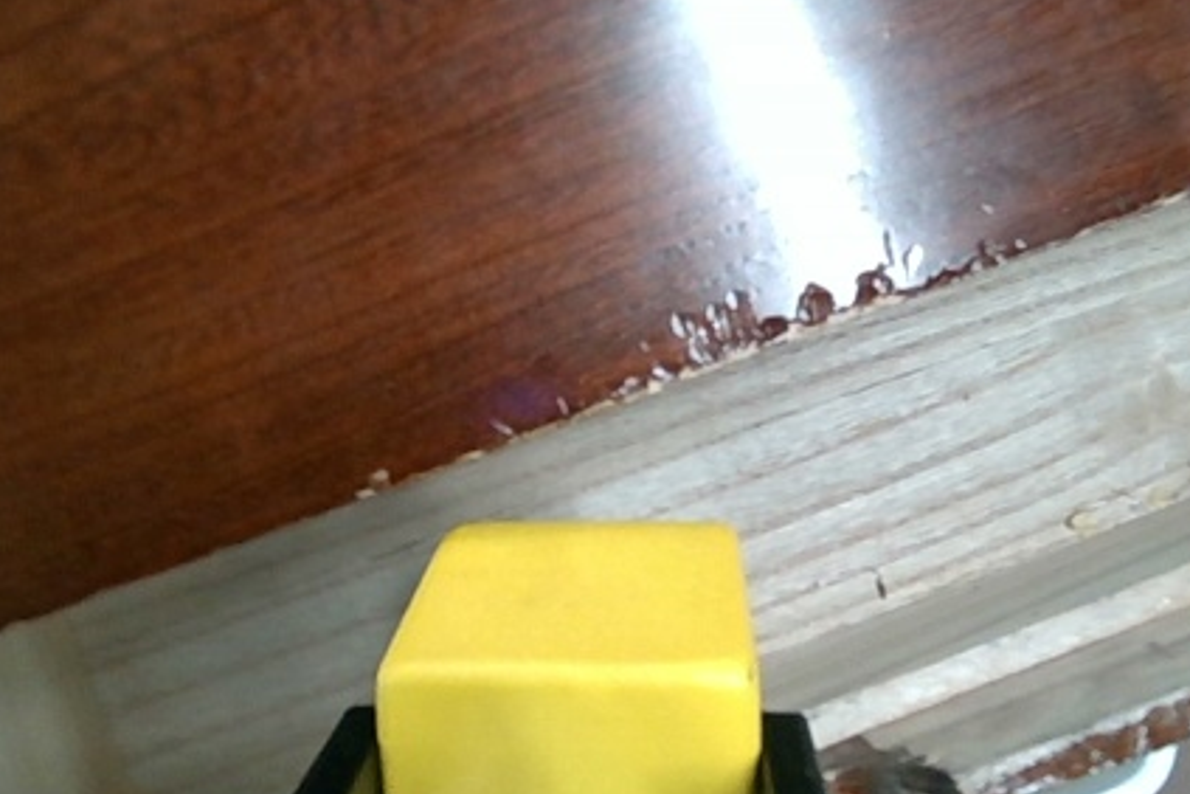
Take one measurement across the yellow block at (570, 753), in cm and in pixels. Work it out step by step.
True size ≈ 4.8 cm
Opposite edges: (381, 753), (758, 753)
Size in pixels = 758 - 381 = 377 px
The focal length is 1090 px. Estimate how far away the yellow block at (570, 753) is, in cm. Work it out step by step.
Depth = focal length × true size / size in pixels = 1090 × 4.8 / 377 = 13.9 cm
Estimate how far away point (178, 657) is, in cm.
25.4
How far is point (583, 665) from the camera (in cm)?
13.9
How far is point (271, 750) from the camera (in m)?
0.257
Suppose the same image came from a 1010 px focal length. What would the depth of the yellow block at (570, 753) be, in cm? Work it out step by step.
Depth = focal length × true size / size in pixels = 1010 × 4.8 / 377 = 12.9 cm
